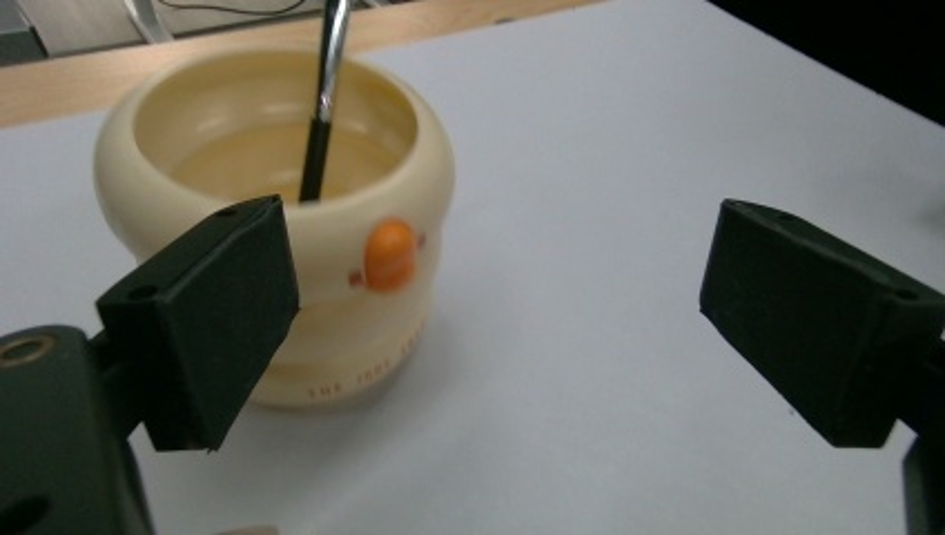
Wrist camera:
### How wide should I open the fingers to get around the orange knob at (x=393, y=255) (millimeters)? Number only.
14

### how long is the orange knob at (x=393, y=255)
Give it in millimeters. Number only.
20

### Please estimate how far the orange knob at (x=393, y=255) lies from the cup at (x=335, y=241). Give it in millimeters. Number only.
15

